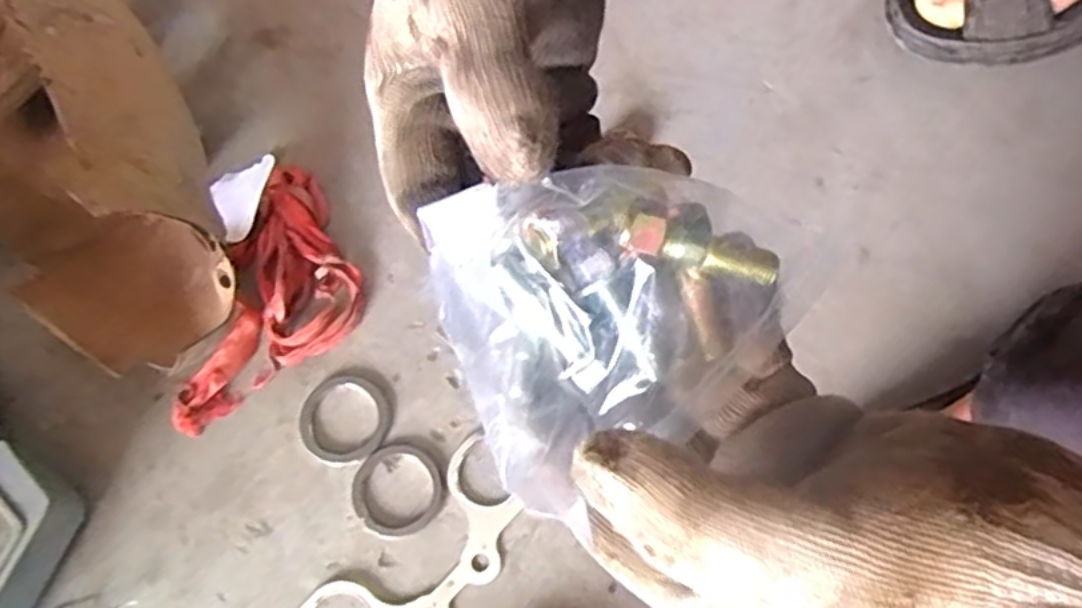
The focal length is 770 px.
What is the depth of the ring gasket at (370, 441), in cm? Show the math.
Edges: (348, 368), (348, 464)
Actual span ≈ 6.0 cm
Span in pixels = 464 - 368 = 96 px
Depth = focal length × actual span / span in pixels = 770 × 6.0 / 96 = 48.1 cm
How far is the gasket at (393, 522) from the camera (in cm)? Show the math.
Edges: (398, 441), (398, 538)
Actual span ≈ 5.9 cm
Span in pixels = 538 - 441 = 97 px
Depth = focal length × actual span / span in pixels = 770 × 5.9 / 97 = 46.8 cm
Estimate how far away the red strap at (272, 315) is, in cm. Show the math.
Edges: (288, 165), (196, 436)
Actual span ≈ 18.7 cm
Span in pixels = √((288 - 196)² + (436 - 165)²) = 286 px
Depth = focal length × actual span / span in pixels = 770 × 18.7 / 286 = 50.3 cm
